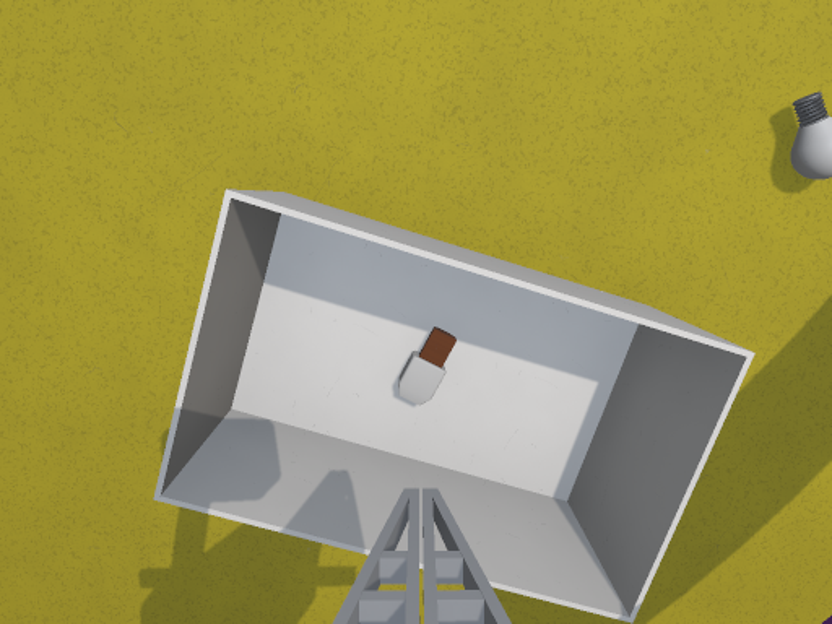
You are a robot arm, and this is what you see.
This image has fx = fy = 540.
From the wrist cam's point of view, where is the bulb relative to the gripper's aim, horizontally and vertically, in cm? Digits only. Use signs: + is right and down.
18.2, -10.4

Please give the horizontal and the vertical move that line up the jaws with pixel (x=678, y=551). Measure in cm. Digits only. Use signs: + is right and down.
15.1, 12.4

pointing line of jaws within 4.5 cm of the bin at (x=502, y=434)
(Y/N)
N

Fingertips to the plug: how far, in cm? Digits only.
13.2

